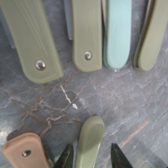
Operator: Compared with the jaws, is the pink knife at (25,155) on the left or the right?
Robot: Left
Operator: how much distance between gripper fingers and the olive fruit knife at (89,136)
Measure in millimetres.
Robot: Approx. 10 mm
